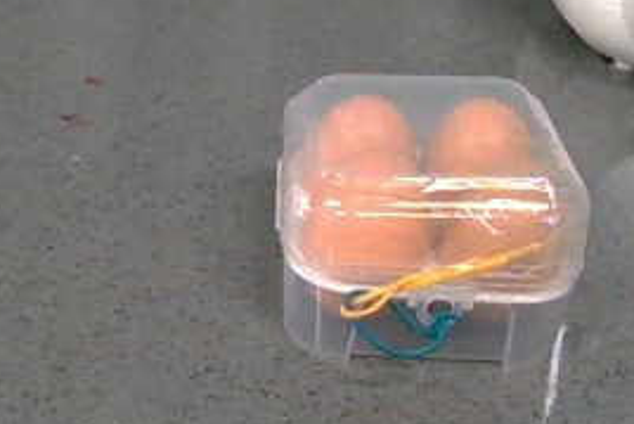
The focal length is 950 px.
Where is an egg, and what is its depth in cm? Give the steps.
Position in the image: (483, 138)
Opposite edges: (434, 137), (531, 137)
Size in pixels = 531 - 434 = 97 px
Actual size ≈ 3.4 cm
Distance = focal length * actual size / size in pixels = 950 * 3.4 / 97 = 33.3 cm
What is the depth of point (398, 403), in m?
0.300
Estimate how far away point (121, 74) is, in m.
0.513
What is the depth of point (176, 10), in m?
0.605
